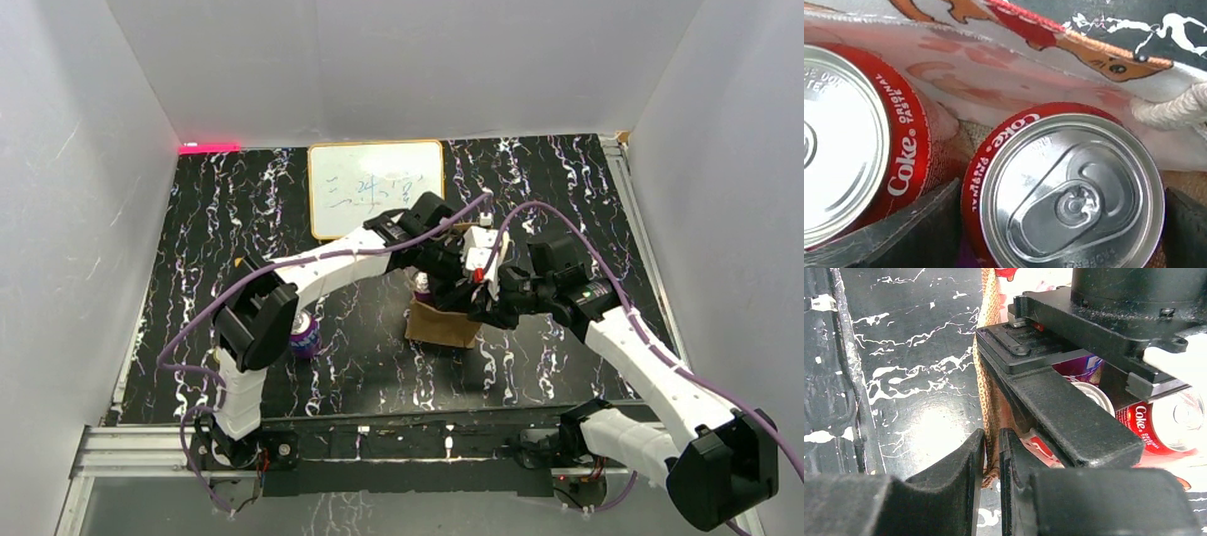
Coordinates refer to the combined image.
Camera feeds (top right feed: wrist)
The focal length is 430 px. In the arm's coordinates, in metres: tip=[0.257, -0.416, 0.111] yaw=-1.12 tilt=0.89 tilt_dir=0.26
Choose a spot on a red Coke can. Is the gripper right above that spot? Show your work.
Red Coke can: pixel (1075, 205)
Spot straight below the gripper: (1060, 196)
Offset right in the image ≈ -0.003 m
Offset up in the image ≈ 0.001 m
Image right, in the arm's axes = (cos(yaw), sin(yaw)) = (cos(-1.12), sin(-1.12)) = (0.436, -0.900)
Image up, in the arm's axes = (-sin(yaw), cos(yaw)) = (0.900, 0.436)
Move = offset right × image right + offset up × image up = -0.003 × (0.436, -0.900) + 0.001 × (0.900, 0.436) = (0.000, 0.003) m
Target = tip + move = (0.257, -0.416) + (0.000, 0.003) = (0.257, -0.413) m
Length of the move = √(0.000² + 0.003²) = 0.003 m
Lined up (within 0.02 m)? 0.003 < 0.02, so yes
